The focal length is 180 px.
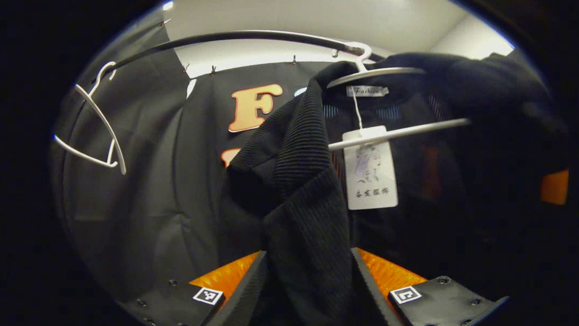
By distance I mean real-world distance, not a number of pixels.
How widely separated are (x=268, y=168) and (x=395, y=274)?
155mm

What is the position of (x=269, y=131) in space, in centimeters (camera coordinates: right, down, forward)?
(-2.5, -4.3, 20.3)

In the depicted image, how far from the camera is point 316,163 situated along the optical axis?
12.6 cm

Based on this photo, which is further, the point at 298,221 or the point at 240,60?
the point at 240,60

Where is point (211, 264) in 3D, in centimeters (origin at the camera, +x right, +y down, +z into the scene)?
(-40.9, 56.1, 66.2)

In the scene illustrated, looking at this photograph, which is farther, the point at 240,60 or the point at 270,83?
the point at 240,60

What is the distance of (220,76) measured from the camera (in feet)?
3.198

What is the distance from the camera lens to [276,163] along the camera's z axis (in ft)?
0.511

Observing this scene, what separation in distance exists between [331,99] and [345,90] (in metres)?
0.022

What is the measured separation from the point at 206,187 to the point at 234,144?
28.4cm

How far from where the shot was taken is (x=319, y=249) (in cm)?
10.3

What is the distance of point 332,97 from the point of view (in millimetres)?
181

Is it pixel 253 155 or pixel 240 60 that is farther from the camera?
pixel 240 60

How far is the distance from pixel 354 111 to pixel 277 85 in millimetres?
837

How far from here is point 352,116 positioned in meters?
0.171

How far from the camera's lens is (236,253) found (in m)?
0.162

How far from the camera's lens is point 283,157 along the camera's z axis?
0.150 m
